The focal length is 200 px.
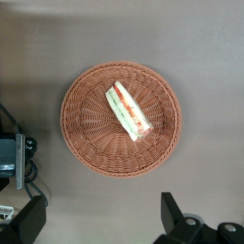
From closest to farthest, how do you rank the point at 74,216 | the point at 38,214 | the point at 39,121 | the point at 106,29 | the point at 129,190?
the point at 38,214
the point at 106,29
the point at 39,121
the point at 129,190
the point at 74,216

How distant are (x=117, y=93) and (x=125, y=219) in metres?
0.410

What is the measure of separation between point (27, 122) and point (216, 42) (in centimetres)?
53.3

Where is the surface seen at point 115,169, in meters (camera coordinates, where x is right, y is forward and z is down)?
(-0.017, 0.536, 0.129)

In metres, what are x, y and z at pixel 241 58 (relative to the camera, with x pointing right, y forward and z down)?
(0.291, 0.475, -0.155)

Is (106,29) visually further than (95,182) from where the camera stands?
No

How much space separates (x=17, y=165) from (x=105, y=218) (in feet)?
1.032

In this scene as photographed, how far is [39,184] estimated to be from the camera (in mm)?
618

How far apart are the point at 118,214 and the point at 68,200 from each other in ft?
0.541

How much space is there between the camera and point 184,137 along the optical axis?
0.541m

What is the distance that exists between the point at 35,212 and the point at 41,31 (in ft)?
1.563

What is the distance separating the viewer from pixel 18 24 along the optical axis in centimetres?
49.4

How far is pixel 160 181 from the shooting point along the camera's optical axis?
585 mm

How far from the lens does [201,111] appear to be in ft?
1.698

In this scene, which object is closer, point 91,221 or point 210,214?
point 210,214

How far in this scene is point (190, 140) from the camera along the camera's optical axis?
543 millimetres

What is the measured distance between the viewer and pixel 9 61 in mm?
521

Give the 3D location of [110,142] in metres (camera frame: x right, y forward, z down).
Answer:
(-0.030, 0.547, 0.056)

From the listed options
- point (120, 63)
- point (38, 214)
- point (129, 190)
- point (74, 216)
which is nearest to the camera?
point (38, 214)

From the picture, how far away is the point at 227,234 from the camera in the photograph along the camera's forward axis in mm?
93

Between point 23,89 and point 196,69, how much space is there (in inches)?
17.66

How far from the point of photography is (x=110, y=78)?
1.626 ft

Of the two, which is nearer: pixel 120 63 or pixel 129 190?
pixel 120 63
